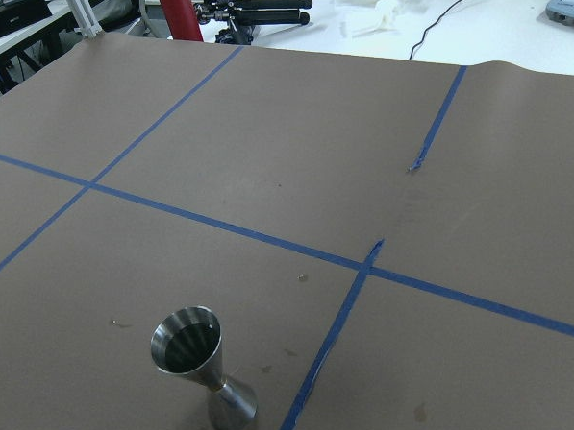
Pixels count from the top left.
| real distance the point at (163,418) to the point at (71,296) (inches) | 7.5 |
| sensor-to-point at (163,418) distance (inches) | 14.7 |
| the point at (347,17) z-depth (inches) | 42.5 |
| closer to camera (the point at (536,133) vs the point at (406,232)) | point at (406,232) |
